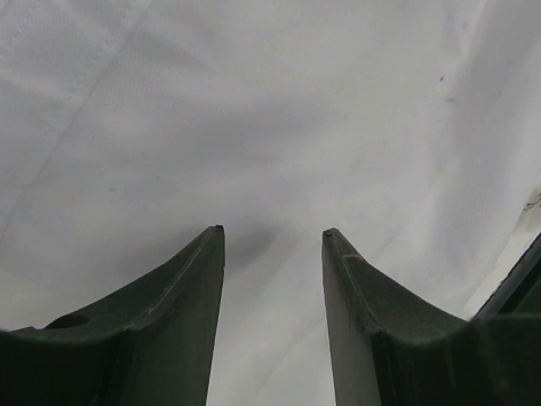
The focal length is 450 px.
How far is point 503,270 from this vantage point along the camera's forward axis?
0.27 m

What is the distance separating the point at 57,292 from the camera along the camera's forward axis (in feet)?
0.50

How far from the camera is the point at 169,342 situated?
8.3cm

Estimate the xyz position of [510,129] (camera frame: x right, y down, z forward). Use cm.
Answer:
(11.7, -3.6, 21.1)

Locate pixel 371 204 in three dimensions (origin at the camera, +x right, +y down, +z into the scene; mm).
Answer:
(43, 0, 191)

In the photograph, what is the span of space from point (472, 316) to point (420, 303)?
22.4 centimetres

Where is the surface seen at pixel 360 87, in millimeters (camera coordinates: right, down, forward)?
(34, -44, 166)

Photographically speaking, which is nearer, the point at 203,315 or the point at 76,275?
the point at 203,315

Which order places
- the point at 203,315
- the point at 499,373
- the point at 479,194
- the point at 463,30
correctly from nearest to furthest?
the point at 499,373 < the point at 203,315 < the point at 463,30 < the point at 479,194

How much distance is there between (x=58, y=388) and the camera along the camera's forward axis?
51mm

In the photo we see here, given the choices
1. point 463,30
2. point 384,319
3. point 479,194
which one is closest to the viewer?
point 384,319

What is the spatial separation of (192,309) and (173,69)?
0.255ft

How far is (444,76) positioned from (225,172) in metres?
0.10

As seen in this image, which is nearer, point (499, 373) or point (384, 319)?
point (499, 373)

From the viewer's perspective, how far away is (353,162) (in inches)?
7.05

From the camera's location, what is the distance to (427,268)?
9.06 inches

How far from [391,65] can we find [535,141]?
10.1 cm

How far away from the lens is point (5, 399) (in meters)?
0.04

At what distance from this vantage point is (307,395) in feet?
0.66

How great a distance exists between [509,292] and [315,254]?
0.577 ft

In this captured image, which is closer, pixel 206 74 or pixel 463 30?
pixel 206 74

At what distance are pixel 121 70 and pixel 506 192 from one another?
191 mm

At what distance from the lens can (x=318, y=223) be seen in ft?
0.60
